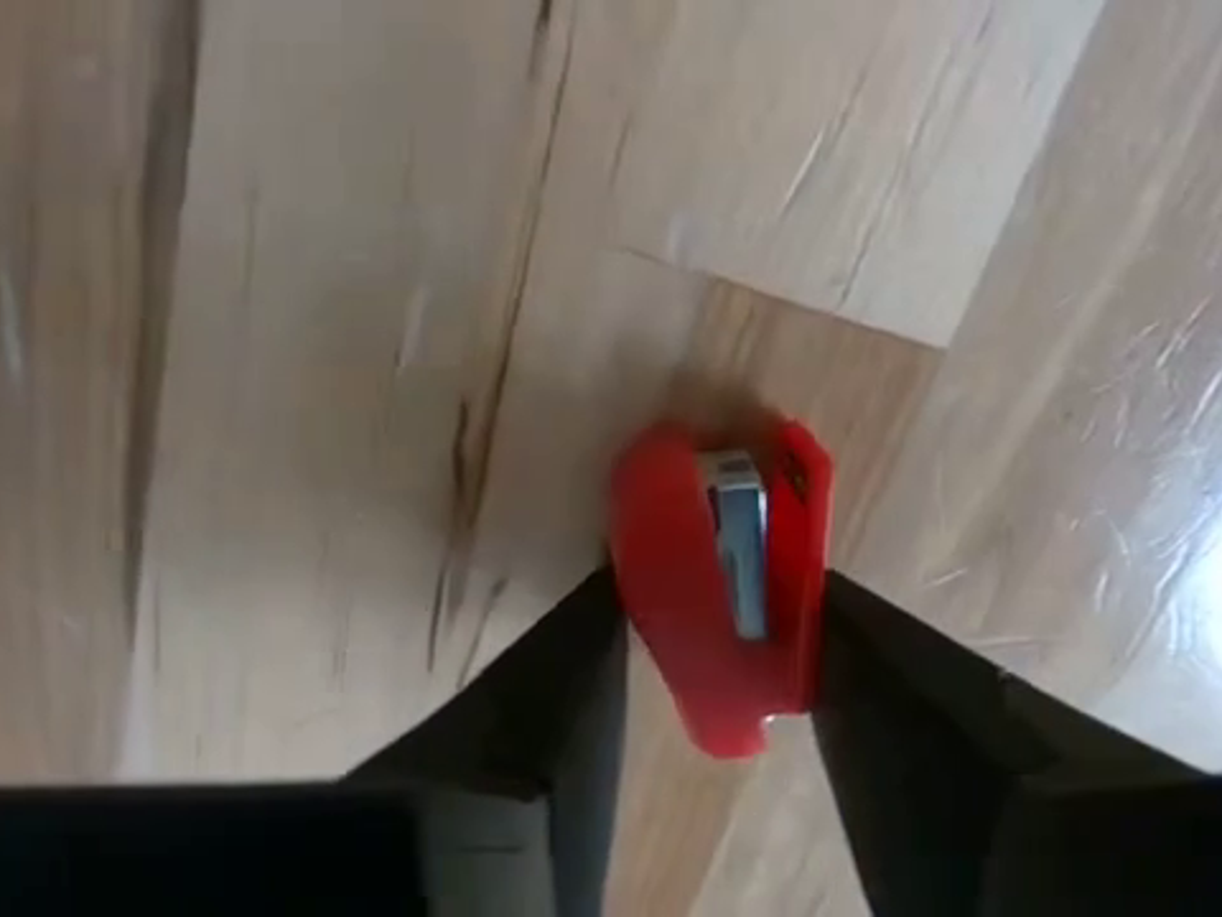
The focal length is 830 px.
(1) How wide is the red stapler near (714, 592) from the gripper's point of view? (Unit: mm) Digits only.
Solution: 23
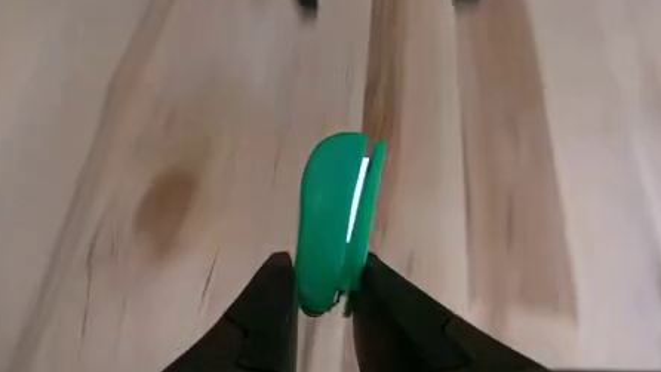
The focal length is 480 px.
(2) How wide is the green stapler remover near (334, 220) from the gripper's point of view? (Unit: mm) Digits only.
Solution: 15
